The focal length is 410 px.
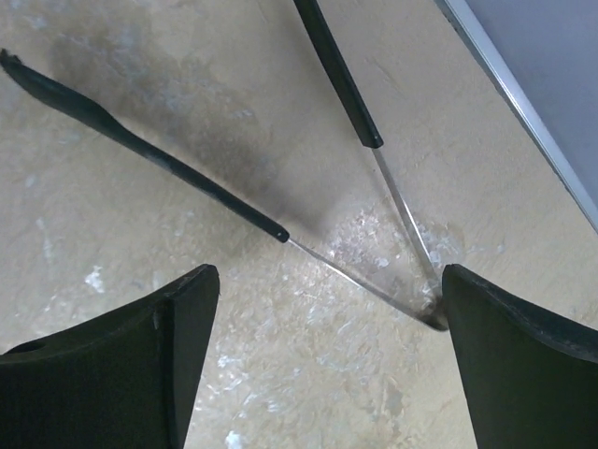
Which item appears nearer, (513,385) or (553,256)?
(513,385)

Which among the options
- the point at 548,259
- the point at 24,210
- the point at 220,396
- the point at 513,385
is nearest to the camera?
the point at 513,385

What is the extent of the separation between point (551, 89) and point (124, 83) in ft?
0.76

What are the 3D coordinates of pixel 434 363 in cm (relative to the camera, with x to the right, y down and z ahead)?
(8.5, 8.7, 24.6)

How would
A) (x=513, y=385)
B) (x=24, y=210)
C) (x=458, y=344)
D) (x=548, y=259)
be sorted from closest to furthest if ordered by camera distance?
(x=513, y=385), (x=458, y=344), (x=24, y=210), (x=548, y=259)

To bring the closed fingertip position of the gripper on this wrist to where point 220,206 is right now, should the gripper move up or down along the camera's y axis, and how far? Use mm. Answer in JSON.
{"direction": "up", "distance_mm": 27}

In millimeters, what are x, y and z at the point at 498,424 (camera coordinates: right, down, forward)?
(49, 50, 95)

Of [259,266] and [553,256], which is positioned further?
[553,256]

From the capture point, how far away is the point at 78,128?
0.610ft

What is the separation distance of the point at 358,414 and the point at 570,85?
230 mm

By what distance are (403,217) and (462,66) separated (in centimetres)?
8.7

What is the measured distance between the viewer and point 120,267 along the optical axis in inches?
7.89

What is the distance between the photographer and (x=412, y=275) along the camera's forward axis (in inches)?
9.09

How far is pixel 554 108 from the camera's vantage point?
23.7cm

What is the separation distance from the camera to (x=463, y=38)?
0.696 feet

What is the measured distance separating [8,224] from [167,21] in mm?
113

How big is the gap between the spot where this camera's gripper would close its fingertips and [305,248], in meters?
0.07

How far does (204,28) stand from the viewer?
187 mm

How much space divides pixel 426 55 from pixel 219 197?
0.427 feet

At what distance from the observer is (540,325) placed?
0.08m

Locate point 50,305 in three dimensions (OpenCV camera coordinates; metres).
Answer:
(-0.115, 0.038, 0.198)

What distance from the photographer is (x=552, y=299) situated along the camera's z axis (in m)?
0.26

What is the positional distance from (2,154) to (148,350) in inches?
5.43

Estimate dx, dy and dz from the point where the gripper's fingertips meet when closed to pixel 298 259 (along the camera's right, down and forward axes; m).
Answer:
(-0.012, 0.001, 0.067)

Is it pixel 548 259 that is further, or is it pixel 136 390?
pixel 548 259

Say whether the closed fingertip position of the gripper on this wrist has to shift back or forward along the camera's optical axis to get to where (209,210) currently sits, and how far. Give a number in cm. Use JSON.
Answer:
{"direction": "forward", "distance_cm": 5.4}

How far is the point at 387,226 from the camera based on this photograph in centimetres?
22.2
